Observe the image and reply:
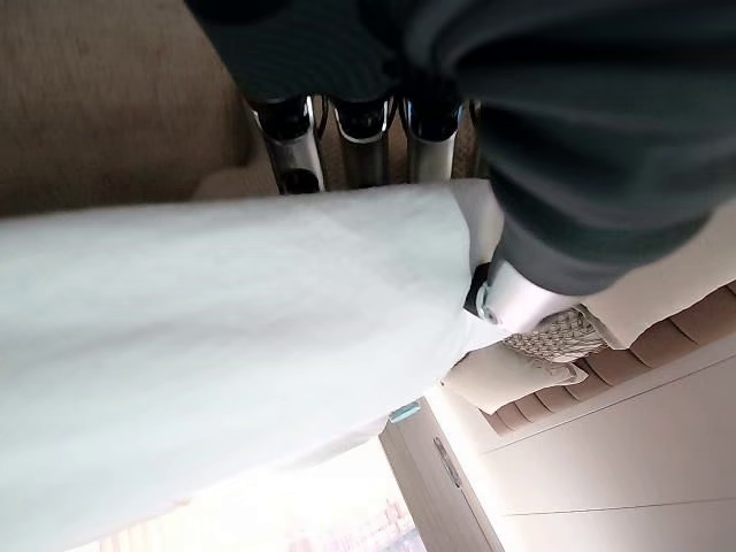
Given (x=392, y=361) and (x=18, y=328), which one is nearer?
(x=18, y=328)

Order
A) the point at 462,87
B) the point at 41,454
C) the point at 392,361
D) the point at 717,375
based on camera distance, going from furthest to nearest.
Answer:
1. the point at 717,375
2. the point at 392,361
3. the point at 41,454
4. the point at 462,87

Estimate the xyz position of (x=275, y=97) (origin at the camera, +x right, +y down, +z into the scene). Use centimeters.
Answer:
(-3.4, -6.7, 12.1)

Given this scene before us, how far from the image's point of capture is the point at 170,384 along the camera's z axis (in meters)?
0.137

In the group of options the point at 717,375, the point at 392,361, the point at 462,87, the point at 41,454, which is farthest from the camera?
the point at 717,375

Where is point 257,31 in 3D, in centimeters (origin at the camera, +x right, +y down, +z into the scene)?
(-3.2, -7.2, 9.8)

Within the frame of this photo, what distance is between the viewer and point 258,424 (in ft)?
0.521

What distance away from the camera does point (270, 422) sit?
16.1 cm

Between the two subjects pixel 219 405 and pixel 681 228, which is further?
pixel 219 405

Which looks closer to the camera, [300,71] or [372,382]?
[300,71]

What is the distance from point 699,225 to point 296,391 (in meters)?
0.152

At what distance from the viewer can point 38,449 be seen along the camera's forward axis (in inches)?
4.81

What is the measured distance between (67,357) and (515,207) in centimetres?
15.7

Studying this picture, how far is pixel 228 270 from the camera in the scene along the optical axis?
0.140m

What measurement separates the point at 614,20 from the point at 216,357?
0.153m

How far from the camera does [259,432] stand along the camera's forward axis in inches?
6.33

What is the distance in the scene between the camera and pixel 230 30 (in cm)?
9.8

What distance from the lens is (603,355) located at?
113.9 cm

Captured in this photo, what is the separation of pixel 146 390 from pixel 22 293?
0.050 m

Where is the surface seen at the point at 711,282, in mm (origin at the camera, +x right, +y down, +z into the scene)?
(804, -35, 858)

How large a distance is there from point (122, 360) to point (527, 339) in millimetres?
1129

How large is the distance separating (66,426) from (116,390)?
0.019 metres

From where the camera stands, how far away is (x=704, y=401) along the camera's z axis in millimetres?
996
